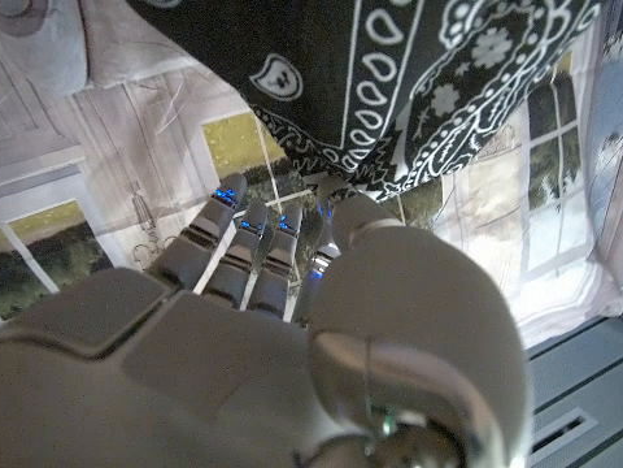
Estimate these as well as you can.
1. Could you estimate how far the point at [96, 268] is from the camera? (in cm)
41.0 centimetres
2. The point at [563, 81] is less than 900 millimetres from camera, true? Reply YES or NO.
YES
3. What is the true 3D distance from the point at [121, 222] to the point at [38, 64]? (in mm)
186 millimetres
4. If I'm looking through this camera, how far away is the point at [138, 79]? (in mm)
352 millimetres
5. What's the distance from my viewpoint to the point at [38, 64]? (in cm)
31.7 centimetres
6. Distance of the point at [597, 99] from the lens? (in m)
0.646 metres
